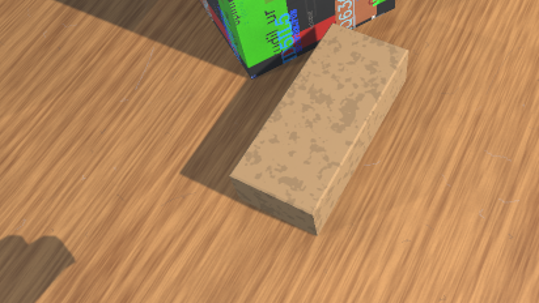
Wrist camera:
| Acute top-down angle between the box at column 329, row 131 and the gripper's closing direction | 62° |
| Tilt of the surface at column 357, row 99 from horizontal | 0° |
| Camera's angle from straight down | 31° |
